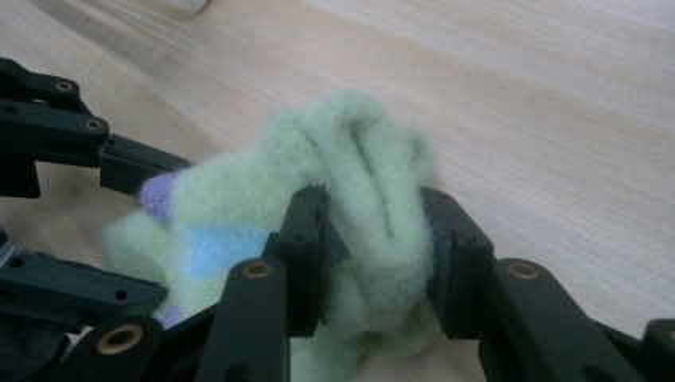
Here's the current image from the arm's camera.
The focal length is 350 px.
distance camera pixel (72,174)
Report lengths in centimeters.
18.7 centimeters.
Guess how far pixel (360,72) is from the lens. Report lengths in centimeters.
14.9 centimeters.
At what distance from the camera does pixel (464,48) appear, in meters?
0.137 meters.
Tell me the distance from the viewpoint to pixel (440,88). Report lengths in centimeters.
13.4 centimeters.
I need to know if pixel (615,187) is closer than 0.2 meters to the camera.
Yes.
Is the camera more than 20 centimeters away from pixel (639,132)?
No.
